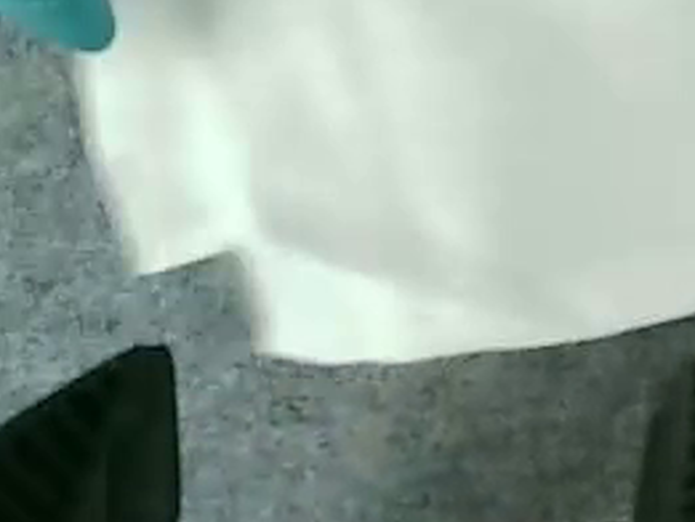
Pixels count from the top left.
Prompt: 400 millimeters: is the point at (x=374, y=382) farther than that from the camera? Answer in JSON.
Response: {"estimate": false}

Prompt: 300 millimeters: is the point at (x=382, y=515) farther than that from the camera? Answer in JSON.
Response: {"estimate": false}

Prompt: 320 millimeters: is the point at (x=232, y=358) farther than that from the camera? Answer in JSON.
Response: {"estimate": false}

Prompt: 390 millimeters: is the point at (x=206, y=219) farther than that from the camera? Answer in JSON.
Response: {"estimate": false}

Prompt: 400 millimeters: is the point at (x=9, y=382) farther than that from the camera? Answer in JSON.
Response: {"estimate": false}

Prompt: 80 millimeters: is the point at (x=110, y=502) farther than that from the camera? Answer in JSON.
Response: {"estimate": true}

